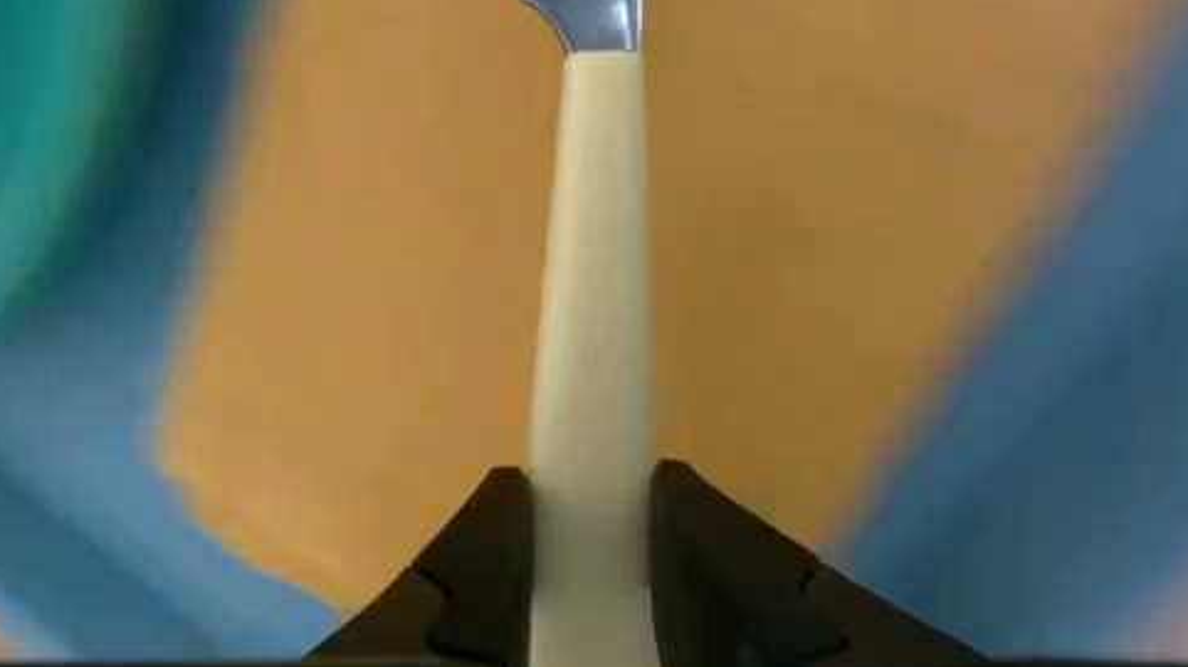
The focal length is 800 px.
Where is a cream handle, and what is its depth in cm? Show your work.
Pixel: (594, 663)
Opposite edges: (532, 426), (653, 426)
Apparent size = 653 − 532 = 121 px
Actual size ≈ 1.4 cm
Depth = focal length × actual size / apparent size = 800 × 1.4 / 121 = 9.3 cm
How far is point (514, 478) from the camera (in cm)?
10.0
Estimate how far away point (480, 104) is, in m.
0.13
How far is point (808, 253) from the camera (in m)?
0.12
